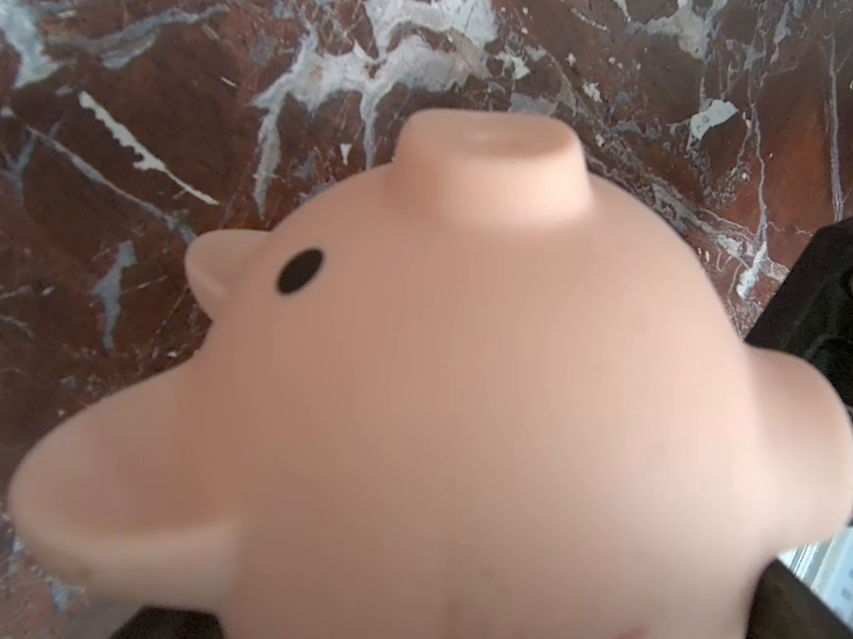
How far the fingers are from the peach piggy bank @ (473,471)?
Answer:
4.4 cm.
